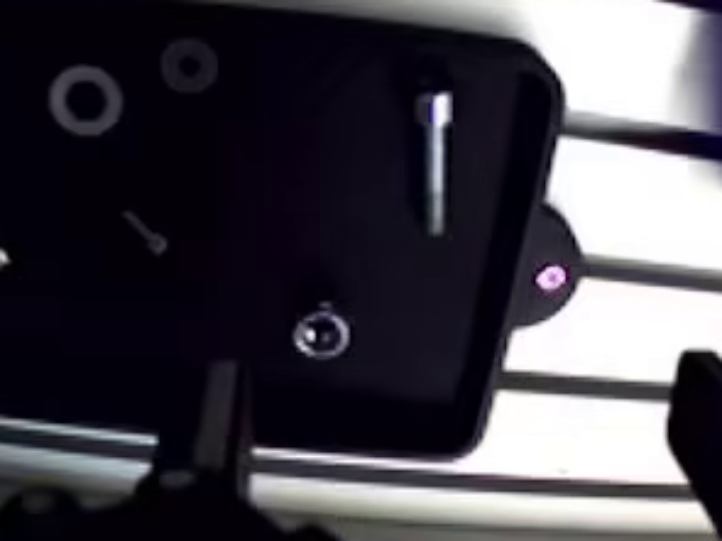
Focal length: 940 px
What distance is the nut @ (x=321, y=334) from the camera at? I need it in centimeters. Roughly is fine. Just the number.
32
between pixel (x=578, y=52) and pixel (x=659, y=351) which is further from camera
pixel (x=659, y=351)
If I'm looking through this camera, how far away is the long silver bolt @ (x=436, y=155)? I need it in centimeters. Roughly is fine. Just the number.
28
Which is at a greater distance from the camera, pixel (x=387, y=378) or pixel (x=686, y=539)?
pixel (x=686, y=539)
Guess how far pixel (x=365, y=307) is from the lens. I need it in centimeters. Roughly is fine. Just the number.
32
